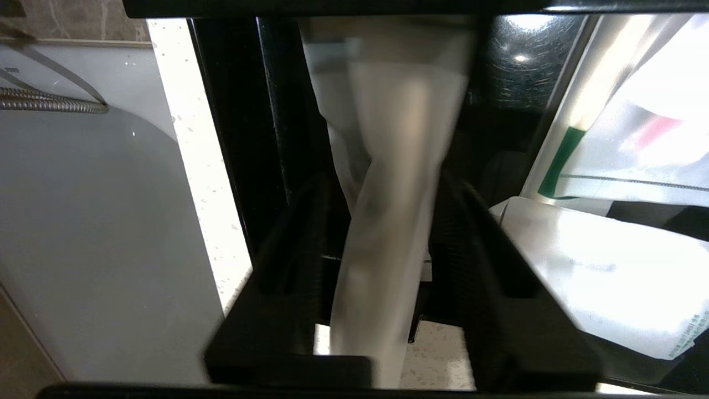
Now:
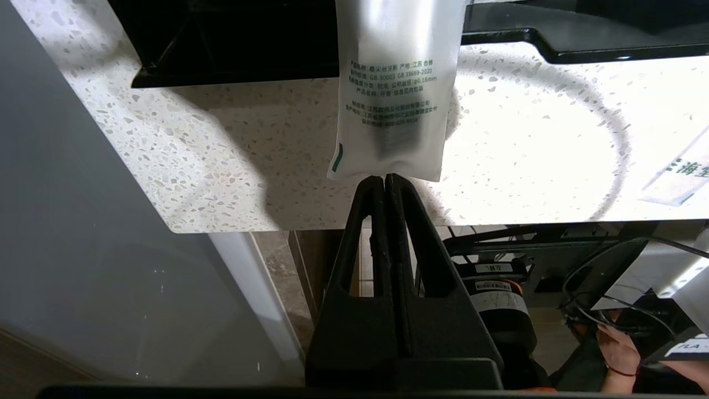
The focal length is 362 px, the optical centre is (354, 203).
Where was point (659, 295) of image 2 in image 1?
out of view
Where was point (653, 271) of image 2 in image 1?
out of view
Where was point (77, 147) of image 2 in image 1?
[183, 236]
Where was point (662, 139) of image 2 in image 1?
out of view
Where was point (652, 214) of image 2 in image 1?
out of view
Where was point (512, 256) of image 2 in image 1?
out of view
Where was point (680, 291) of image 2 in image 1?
out of view
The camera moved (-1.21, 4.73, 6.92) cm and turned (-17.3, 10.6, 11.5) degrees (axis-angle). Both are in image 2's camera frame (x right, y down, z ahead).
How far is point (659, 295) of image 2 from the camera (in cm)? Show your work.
Match in image 1: out of view, so can't triangulate
Depth by eye ~ 45.9 cm
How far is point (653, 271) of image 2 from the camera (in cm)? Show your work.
Match in image 1: out of view, so can't triangulate
Depth by eye ~ 40.1 cm
